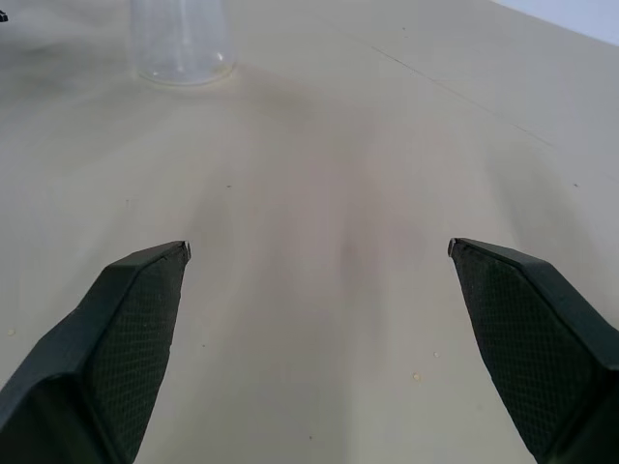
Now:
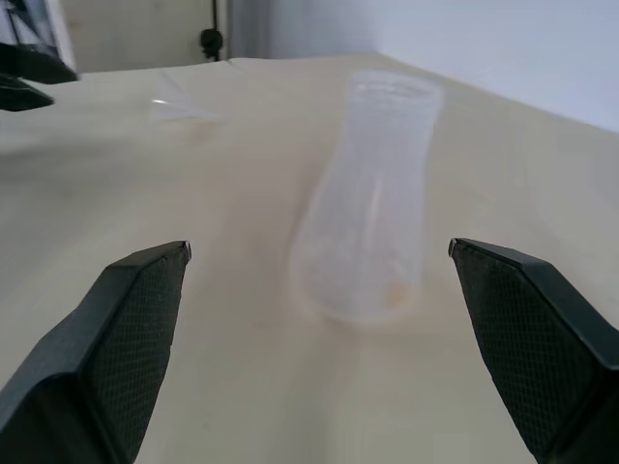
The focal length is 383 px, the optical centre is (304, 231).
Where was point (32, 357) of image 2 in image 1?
on the gripper
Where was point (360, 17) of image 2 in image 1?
out of view
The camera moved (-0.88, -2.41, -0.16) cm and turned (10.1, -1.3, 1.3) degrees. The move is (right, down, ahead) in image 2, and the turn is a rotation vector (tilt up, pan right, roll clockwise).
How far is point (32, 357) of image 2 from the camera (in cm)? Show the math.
Match in image 1: it moves with the camera, so can't triangulate
Estimated depth ~ 5.7 cm
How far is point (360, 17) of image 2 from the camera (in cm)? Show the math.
Match in image 1: out of view, so can't triangulate
Estimated depth ~ 85.5 cm
